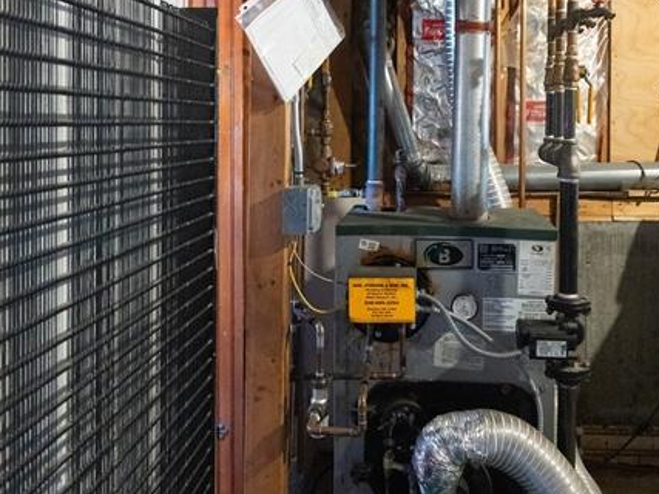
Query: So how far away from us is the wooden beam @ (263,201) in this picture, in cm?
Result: 152.8
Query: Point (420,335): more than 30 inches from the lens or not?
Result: Yes
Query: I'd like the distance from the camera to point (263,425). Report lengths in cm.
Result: 152.7
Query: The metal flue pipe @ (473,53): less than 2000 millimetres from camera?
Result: Yes
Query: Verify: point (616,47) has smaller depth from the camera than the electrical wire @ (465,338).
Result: No
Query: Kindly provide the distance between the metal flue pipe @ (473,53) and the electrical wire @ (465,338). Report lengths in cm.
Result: 66.3
